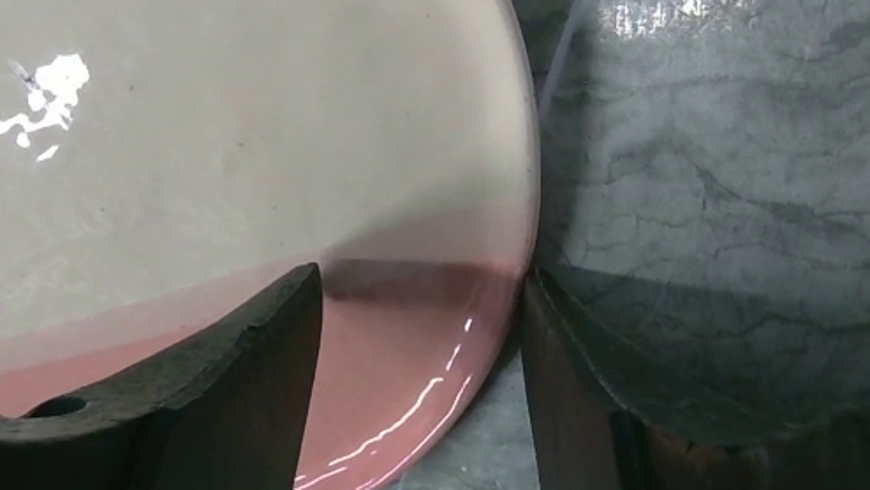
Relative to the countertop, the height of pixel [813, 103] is 0cm.
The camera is 13cm above the countertop.
